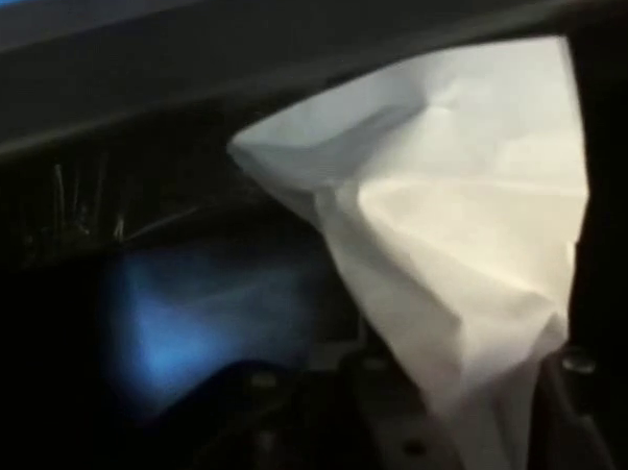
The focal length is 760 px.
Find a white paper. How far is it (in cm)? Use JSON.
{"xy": [423, 158], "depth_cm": 12.6}
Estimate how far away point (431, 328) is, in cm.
12.7
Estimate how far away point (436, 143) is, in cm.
12.7
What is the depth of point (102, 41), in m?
0.12
